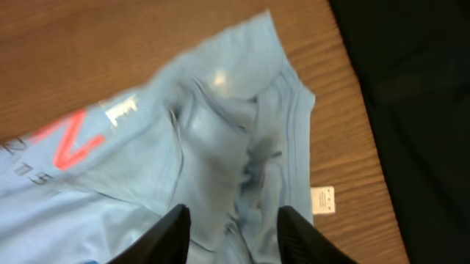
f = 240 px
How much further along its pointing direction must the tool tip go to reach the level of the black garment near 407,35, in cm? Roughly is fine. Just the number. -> 17
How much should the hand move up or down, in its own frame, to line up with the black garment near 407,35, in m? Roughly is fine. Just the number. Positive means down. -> -0.06
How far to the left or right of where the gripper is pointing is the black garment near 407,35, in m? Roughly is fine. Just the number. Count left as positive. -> -0.16
